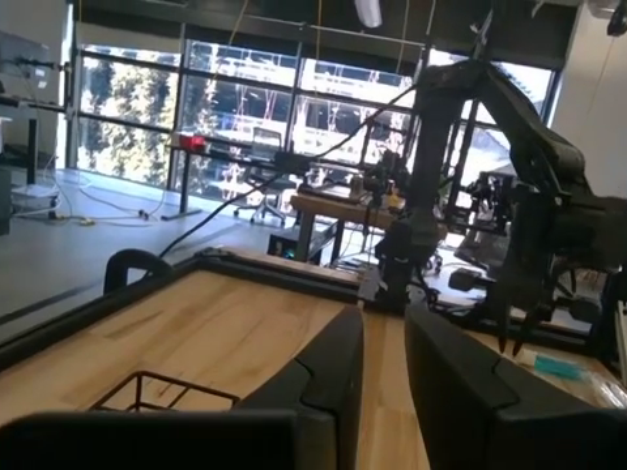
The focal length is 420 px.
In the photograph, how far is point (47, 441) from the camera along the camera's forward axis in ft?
0.119

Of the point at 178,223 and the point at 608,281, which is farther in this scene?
the point at 178,223

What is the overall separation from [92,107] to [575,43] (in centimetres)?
517.4

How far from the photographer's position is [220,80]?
15.392ft

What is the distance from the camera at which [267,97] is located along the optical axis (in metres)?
4.621

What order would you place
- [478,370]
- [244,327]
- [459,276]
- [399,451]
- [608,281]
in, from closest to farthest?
1. [478,370]
2. [399,451]
3. [459,276]
4. [244,327]
5. [608,281]

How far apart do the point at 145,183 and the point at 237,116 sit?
1.309 meters

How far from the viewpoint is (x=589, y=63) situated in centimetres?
390.7

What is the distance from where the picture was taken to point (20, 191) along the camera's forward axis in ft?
13.886

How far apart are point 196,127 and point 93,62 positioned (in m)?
1.387

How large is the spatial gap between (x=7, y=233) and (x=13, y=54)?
1.800 m

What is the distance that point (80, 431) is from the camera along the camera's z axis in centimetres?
3.6

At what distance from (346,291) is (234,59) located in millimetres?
4455

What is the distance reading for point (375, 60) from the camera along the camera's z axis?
4.442 metres

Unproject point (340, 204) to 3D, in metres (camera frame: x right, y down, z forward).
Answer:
(0.134, -0.149, 2.059)

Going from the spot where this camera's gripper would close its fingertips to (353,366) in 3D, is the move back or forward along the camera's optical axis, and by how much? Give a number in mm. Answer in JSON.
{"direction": "back", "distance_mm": 37}

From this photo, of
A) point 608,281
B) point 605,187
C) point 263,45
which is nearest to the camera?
point 608,281

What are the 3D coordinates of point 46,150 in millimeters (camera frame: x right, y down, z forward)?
(-2811, -890, 4694)

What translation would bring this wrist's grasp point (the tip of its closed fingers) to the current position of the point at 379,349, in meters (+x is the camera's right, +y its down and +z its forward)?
(0.075, 0.142, 0.485)

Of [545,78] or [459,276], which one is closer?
[459,276]

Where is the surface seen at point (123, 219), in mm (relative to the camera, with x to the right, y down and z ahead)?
(-1886, -149, 4383)

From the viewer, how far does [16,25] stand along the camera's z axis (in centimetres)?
433.1

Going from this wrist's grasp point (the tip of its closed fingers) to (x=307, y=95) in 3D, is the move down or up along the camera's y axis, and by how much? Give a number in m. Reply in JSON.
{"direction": "up", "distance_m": 1.496}

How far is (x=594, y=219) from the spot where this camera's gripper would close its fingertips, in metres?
0.423

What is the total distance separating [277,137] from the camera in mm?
4663

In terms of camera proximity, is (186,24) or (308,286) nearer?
(308,286)

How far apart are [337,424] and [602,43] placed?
509.5cm
